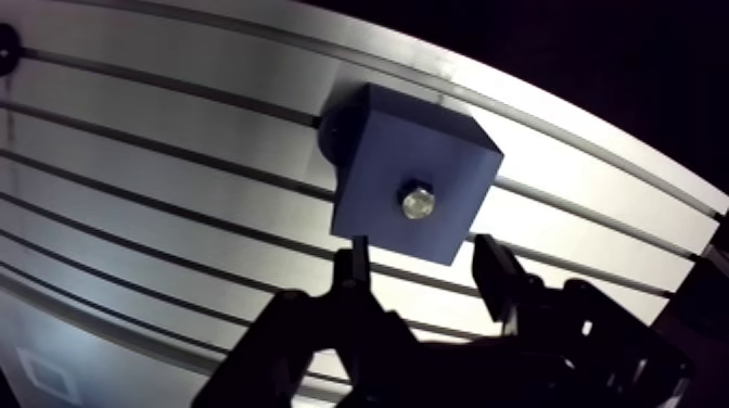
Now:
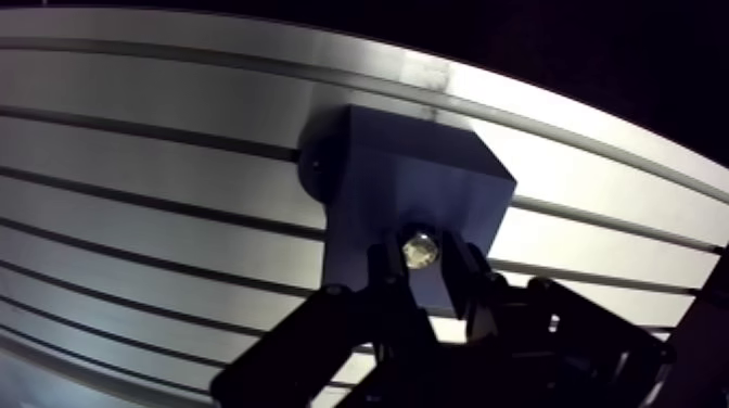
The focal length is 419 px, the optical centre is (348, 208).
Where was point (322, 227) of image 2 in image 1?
[333, 189]
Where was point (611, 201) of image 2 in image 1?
[593, 195]
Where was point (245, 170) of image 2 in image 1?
[269, 131]
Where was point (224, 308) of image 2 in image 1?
[231, 259]
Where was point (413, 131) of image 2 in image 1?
[421, 109]
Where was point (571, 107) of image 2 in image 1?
[561, 106]
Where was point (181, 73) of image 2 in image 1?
[222, 39]
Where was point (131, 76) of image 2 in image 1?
[176, 37]
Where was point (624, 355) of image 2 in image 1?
on the gripper
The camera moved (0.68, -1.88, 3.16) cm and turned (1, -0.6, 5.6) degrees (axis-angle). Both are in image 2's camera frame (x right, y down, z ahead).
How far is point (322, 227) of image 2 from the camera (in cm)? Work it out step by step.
In image 1: (333, 189)
Lens distortion: small
With the camera's turn undone = (333, 189) rotated by (-1, 0.6, -5.6) degrees = (336, 198)
Disparity in y = 198 - 227 = -29 px
Pixels from centre = 198 - 208 = -10 px
Depth = (focal length · move down - pixels from centre · move ahead) / disparity = (419 · (-1.88) - (-10) · 3.16) / (-29) = (-787.72 - (-31.6)) / (-29) = -756.12 / (-29) = 26.1 cm
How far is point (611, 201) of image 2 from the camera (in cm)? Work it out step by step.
In image 1: (593, 195)
Lens distortion: too large to triangulate
Estimated depth ≈ 25.3 cm
